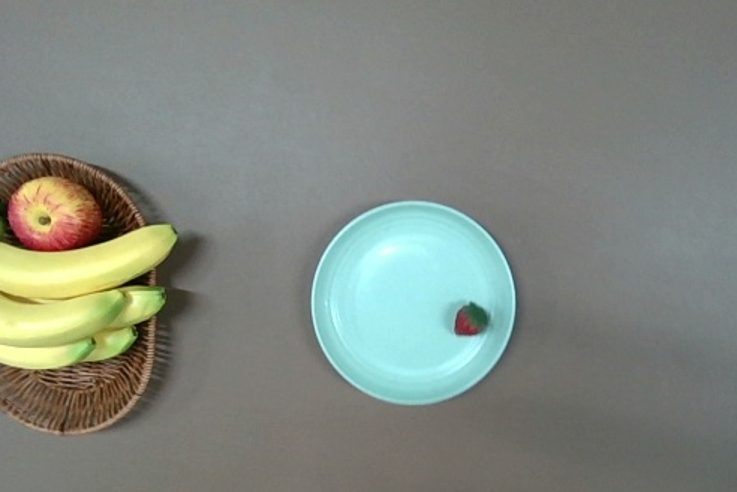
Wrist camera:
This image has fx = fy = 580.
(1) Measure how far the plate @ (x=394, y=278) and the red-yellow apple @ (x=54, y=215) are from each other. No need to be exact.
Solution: about 317mm
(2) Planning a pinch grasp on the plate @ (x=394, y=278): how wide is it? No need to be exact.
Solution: about 198mm
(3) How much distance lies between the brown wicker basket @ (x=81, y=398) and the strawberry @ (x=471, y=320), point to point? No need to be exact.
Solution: about 417mm
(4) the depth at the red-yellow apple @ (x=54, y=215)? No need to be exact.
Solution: about 519mm
